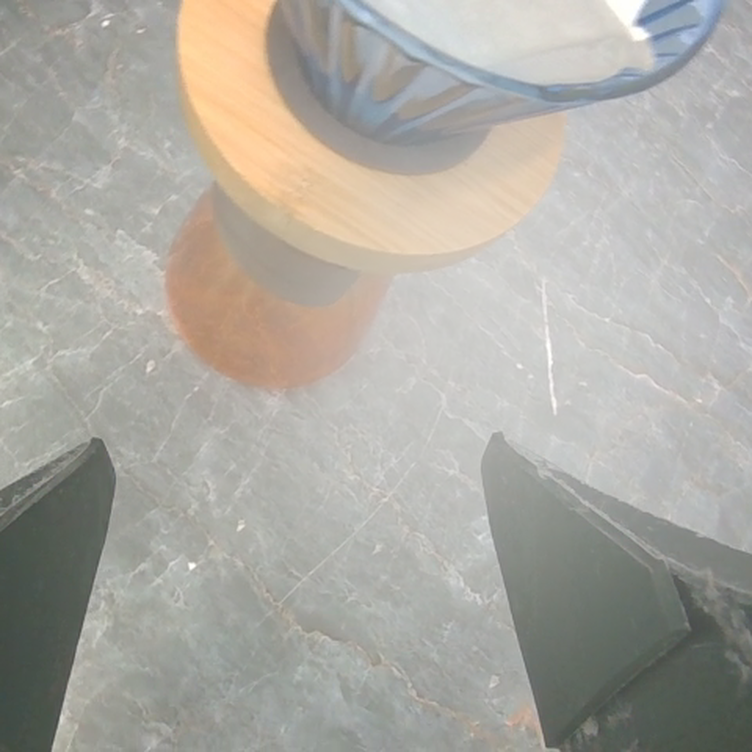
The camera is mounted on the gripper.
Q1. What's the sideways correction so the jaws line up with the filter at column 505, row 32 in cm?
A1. Right: 2.9cm.

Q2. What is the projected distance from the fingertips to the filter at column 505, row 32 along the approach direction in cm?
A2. Approx. 1.3cm.

